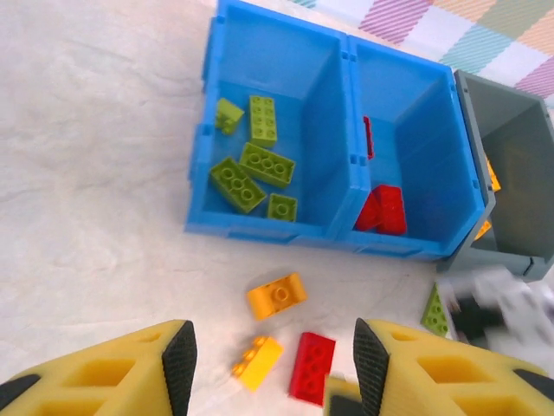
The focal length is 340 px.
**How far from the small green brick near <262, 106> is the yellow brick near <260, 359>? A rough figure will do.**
29 centimetres

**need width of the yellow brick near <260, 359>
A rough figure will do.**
3 centimetres

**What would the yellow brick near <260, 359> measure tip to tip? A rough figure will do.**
5 centimetres

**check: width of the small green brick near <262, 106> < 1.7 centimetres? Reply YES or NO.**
NO

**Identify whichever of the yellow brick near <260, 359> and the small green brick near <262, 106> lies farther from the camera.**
The small green brick

